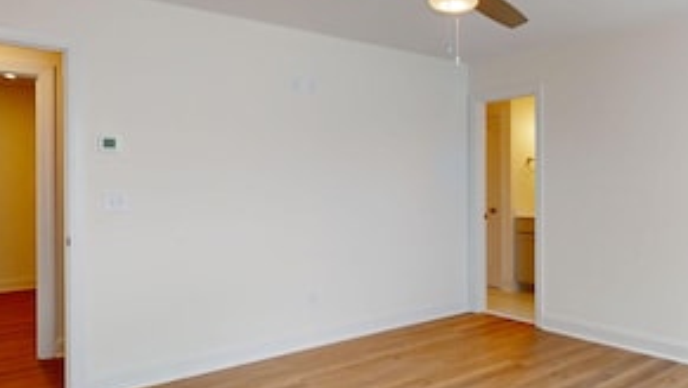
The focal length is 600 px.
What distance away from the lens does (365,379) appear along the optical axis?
3.87 metres

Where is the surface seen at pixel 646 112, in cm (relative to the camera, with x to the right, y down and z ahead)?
(218, -59, 396)

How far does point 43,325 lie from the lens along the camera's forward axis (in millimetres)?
4998

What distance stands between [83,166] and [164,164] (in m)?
0.44

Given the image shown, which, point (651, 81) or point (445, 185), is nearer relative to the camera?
point (651, 81)

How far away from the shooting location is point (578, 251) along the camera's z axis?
453cm

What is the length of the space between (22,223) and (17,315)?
1724mm

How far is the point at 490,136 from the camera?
6773 millimetres

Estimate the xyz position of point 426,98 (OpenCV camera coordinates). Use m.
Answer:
(0.78, -0.86, 5.34)

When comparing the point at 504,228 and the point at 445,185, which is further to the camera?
the point at 504,228

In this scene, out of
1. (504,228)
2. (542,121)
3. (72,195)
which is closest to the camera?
(72,195)

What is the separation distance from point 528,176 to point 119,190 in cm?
438

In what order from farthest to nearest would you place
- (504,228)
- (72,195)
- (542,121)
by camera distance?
(504,228)
(542,121)
(72,195)

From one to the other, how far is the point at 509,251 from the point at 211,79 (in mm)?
3904

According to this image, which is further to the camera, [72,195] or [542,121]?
[542,121]

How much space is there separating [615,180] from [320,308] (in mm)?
2456

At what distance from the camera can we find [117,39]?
3996 millimetres

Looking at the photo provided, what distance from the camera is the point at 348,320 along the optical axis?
492cm

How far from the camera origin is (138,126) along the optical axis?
4.09m

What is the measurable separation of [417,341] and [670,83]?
8.78 feet

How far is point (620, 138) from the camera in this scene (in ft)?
13.6

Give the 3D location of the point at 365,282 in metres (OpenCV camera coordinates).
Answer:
(0.23, 0.72, 5.01)

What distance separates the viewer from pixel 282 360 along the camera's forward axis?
4.43 m
